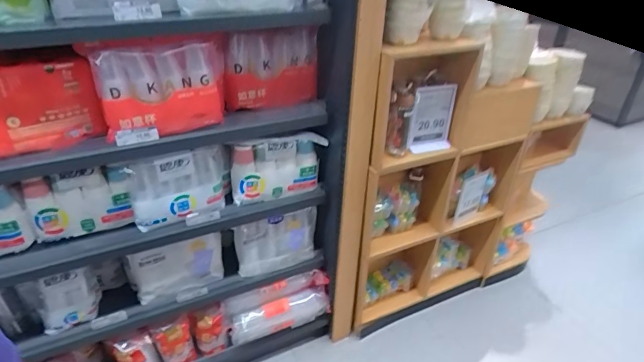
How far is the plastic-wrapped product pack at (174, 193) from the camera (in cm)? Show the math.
Edges: (130, 198), (224, 179)
Actual size ≈ 29.0 cm
Size in the image = sqrt((224 - 130)^2 + (198 - 179)^2) = 96 px
Focal length ≈ 420 px
Depth = focal length * actual size / size in the image = 420 * 29.0 / 96 = 126.9 cm
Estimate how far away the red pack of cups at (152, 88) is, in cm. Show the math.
Edges: (81, 52), (222, 52)
Actual size ≈ 38.0 cm
Size in the image = 222 - 81 = 141 px
Depth = focal length * actual size / size in the image = 420 * 38.0 / 141 = 113.2 cm
